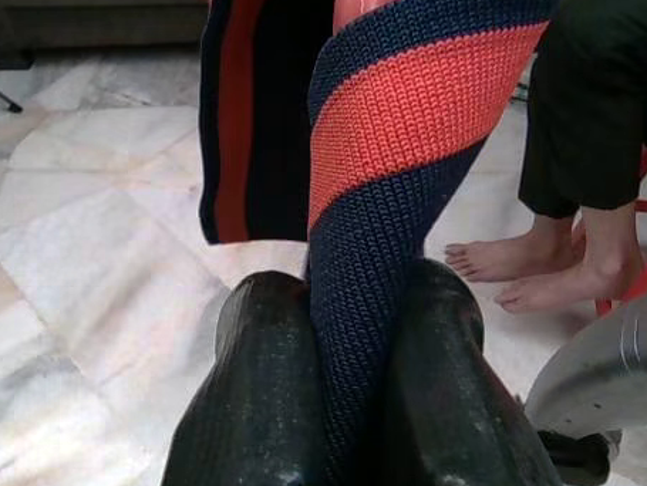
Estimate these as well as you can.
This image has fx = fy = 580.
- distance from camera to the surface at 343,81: 0.067 m.
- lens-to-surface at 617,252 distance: 0.867 m.
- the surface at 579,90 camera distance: 0.729 m.
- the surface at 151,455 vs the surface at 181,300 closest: The surface at 151,455.
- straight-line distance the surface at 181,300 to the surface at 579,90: 0.781 m.
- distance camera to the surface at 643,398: 0.393 m.
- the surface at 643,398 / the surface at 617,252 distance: 0.529 m.
